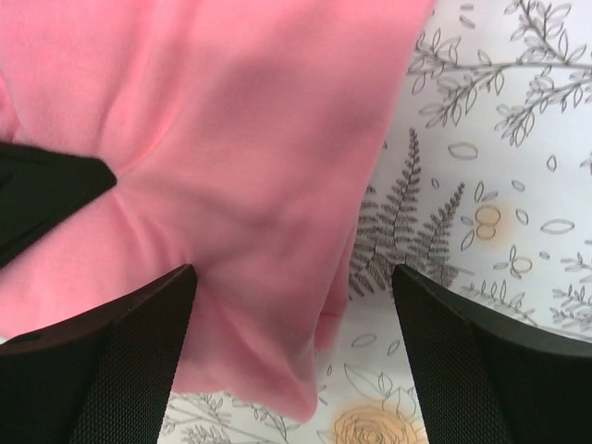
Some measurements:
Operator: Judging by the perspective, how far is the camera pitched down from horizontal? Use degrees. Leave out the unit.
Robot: 69
